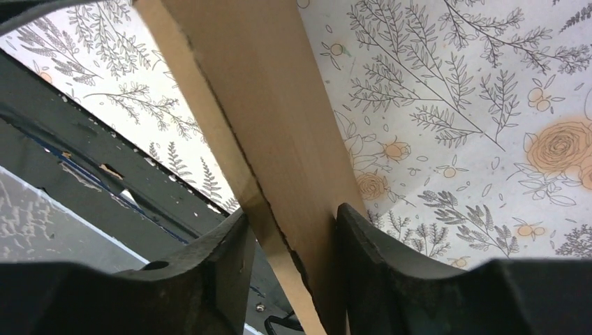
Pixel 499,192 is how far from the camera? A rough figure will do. Somewhere near 244 mm.
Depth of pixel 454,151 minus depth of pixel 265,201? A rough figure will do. It's 140 mm farther away.
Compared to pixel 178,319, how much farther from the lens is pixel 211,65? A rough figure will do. by 32 mm
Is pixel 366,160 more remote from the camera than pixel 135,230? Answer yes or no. no
